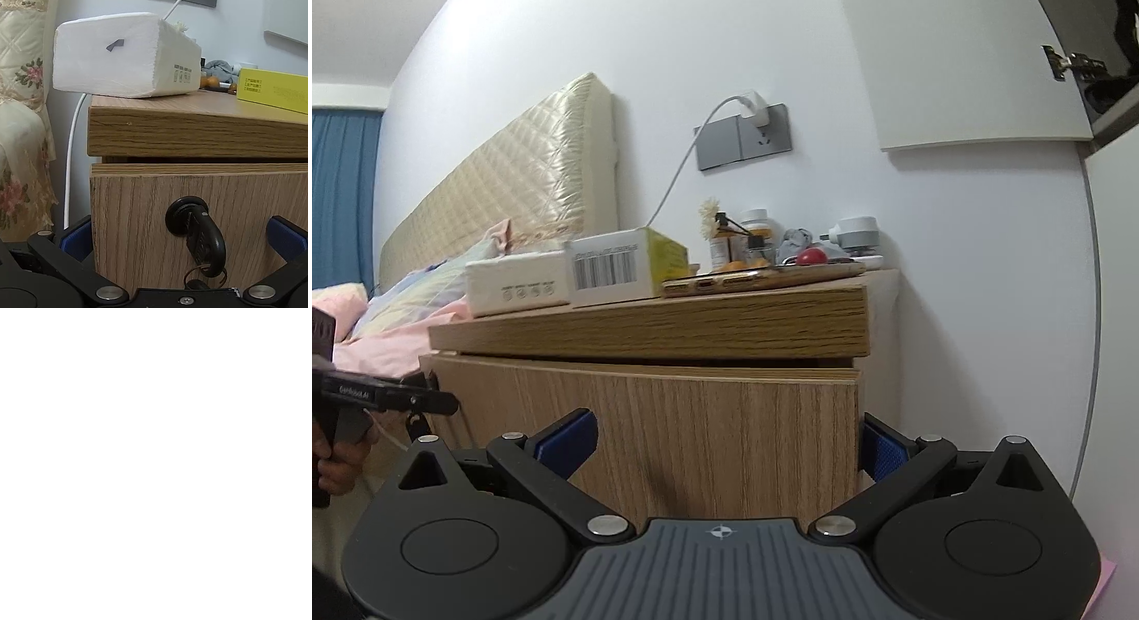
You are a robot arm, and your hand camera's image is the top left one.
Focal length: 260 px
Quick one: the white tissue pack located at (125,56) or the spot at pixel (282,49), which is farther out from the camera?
spot at pixel (282,49)
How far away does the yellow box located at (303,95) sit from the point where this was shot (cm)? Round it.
23
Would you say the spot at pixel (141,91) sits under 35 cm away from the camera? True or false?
true
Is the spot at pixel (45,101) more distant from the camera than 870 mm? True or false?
false
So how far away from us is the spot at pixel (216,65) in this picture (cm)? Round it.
52
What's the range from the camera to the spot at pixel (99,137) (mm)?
124
